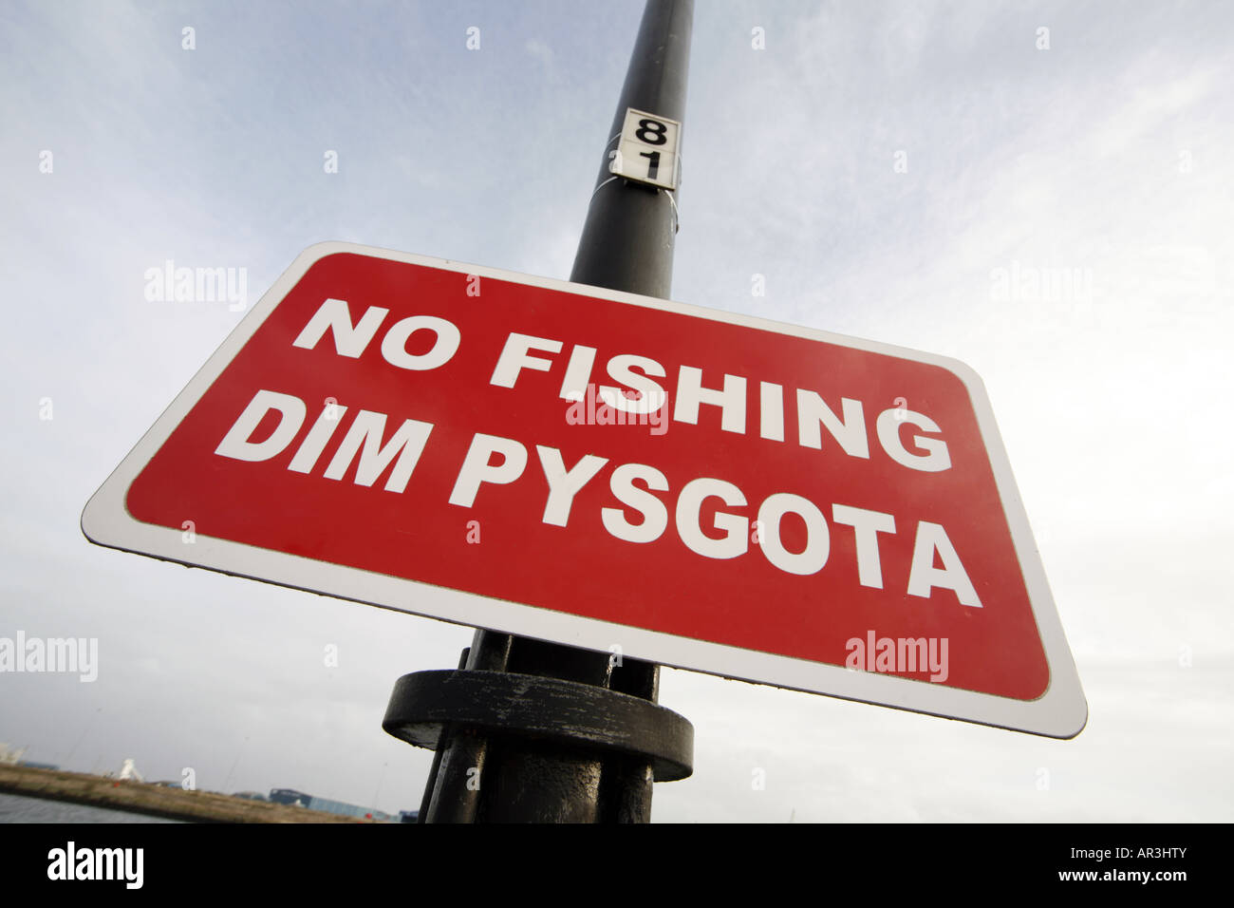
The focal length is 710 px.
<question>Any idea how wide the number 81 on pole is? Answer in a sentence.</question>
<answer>A gripper closing on the number 81 on pole needs an opening of about 83 millimeters.</answer>
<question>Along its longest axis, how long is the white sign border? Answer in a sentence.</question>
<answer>Lengthwise, the white sign border comes in at around 682 millimeters.</answer>
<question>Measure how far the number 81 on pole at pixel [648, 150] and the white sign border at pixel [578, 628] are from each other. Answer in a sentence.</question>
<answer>distance from the number 81 on pole at pixel [648, 150] to the white sign border at pixel [578, 628] is roughly 613 millimeters</answer>
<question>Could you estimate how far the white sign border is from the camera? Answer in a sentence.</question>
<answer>Relative to the camera, the white sign border sits at a depth of 495 millimeters.</answer>
